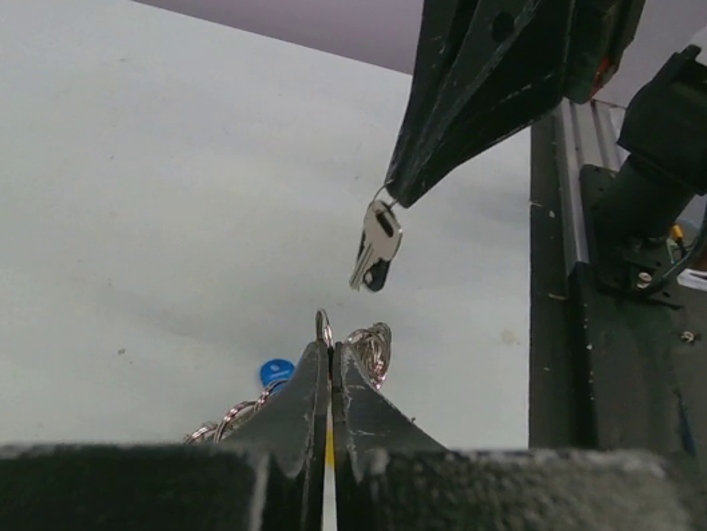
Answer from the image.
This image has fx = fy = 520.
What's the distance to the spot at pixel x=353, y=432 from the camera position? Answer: The camera sees the spot at pixel x=353, y=432 at a depth of 8.0 centimetres.
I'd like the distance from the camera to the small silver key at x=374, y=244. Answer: The camera is separated from the small silver key at x=374, y=244 by 23.6 centimetres.
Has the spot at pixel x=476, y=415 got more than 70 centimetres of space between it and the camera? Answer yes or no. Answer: No
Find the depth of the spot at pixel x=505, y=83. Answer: In camera coordinates, the spot at pixel x=505, y=83 has a depth of 20.0 centimetres.
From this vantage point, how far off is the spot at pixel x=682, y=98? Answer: Relative to the camera, the spot at pixel x=682, y=98 sits at a depth of 39.0 centimetres.
